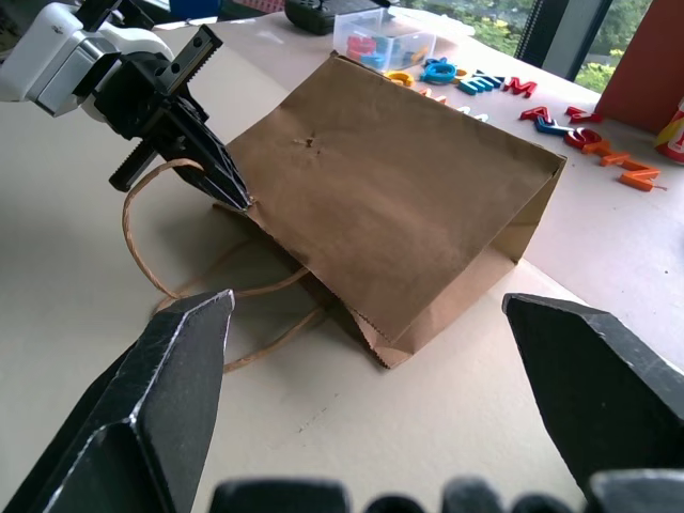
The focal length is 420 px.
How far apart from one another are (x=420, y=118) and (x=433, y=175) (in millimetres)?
53

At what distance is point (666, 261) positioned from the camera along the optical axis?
332mm

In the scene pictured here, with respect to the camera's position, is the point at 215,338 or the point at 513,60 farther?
the point at 513,60

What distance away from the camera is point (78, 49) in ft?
0.673

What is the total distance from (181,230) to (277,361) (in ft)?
0.442

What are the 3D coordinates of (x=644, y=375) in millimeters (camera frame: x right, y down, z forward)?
(46, 18, 62)

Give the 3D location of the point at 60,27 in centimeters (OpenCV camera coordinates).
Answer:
(-13.3, -11.1, 20.0)

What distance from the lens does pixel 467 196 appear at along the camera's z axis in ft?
0.823

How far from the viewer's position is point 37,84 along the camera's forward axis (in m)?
0.206

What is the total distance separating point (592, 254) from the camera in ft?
1.101

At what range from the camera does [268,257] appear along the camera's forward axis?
30.1 centimetres

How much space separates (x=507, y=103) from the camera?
54.2 centimetres

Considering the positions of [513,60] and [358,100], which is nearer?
[358,100]

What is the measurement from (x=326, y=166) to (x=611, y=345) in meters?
0.241

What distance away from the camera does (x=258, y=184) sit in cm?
29.1

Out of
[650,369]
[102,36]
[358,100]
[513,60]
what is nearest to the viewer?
[650,369]

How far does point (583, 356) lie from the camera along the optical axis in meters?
0.074

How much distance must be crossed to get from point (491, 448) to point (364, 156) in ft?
0.630

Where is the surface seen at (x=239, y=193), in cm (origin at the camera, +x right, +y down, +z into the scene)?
(-6.1, -3.9, 26.5)

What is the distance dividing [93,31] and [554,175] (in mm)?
265

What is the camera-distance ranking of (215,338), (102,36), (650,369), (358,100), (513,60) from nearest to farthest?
(650,369) → (215,338) → (102,36) → (358,100) → (513,60)

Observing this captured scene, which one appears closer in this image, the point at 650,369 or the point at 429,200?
the point at 650,369

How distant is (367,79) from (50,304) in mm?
267
